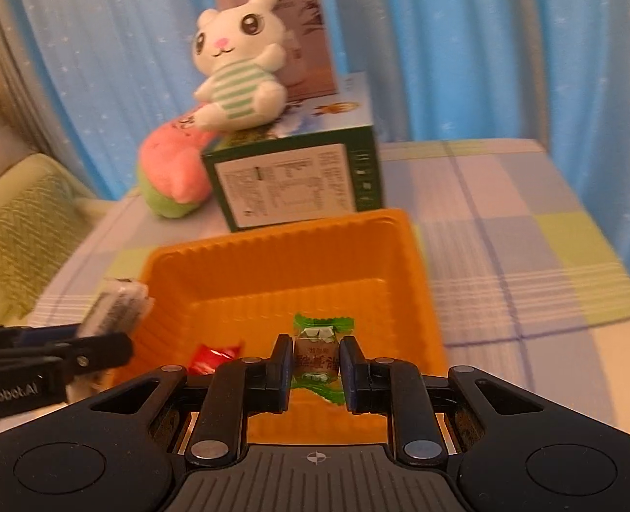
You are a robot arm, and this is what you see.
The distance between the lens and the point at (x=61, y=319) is 426 millimeters.
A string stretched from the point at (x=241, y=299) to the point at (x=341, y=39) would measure 451 millimeters.
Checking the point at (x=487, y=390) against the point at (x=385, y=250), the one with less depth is the point at (x=487, y=390).
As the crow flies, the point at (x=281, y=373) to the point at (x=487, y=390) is 55 millimeters.
